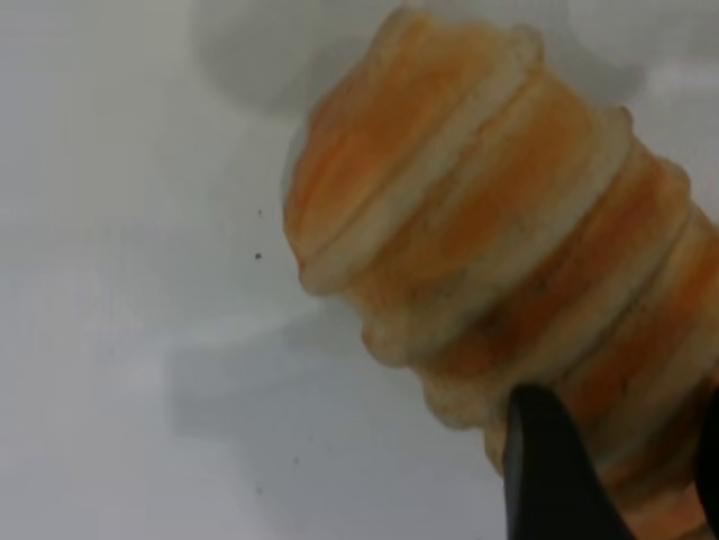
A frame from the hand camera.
Q1. Which one is more in the foreground, the spot at (x=622, y=281) or the spot at (x=3, y=194)? Tell me briefly.
A1. The spot at (x=622, y=281), I think.

Q2. Order the spot at (x=392, y=438) and the spot at (x=607, y=327) by distance to the camera: which is closest? Tell me briefly.
A2. The spot at (x=607, y=327), I think.

Q3. how far away is the long bread at (x=494, y=235) from the camera in this shot
I need it in centimetres. Tell me briefly.
A3. Approximately 11.8 cm.

Q4. Under 18 cm from the camera, the spot at (x=547, y=429)? True or false?
A4. True

Q5. From this vantage point, how far off is the spot at (x=373, y=102), in centimetres? Tell me briefly.
A5. Maybe 12.2 cm.

